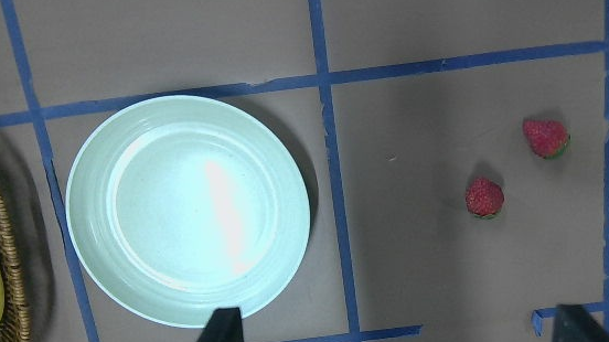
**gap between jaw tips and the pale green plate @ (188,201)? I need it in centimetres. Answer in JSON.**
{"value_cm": 32.3}

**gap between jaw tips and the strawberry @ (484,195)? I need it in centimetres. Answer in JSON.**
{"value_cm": 28.4}

